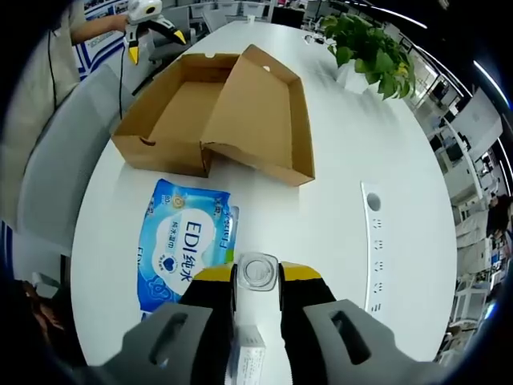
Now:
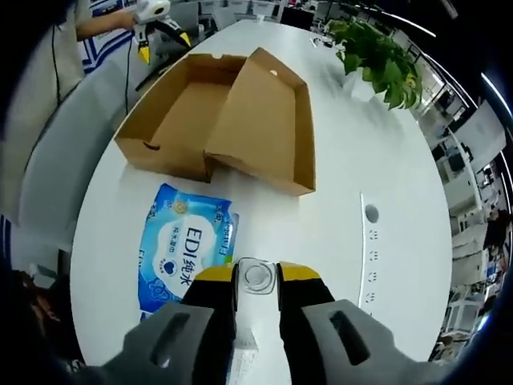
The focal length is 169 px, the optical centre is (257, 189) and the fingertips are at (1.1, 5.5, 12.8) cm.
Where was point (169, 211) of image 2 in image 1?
[167, 206]
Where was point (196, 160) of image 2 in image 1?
[193, 153]
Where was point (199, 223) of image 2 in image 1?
[198, 216]
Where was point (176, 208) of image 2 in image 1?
[174, 203]
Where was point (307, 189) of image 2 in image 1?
[307, 177]
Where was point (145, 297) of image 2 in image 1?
[145, 296]
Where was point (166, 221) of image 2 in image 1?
[164, 217]
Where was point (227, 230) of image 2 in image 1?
[227, 222]
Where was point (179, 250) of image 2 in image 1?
[178, 245]
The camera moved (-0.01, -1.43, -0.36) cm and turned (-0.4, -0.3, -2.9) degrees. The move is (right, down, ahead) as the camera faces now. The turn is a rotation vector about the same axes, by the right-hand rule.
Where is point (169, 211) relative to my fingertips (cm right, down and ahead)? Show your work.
Match in image 1: (167, 206)
Lens distortion: too large to triangulate
Depth ≈ 20.0 cm
Right of the camera ≈ -11.6 cm
Down from the camera ≈ 2.9 cm
From the fingertips = (right, down, depth) − fingertips = (-11.6, 2.9, 20.0) − (1.1, 5.5, 12.8) = (-12.7, -2.6, 7.2) cm
Between the fingers? no
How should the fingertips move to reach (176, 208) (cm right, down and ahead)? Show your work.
Match in image 1: (174, 203)
Lens distortion: too large to triangulate
Depth ≈ 20.2 cm
Right of the camera ≈ -10.5 cm
Down from the camera ≈ 2.5 cm
From the fingertips = (right, down, depth) − fingertips = (-10.5, 2.5, 20.2) − (1.1, 5.5, 12.8) = (-11.6, -3.0, 7.4) cm
Between the fingers? no
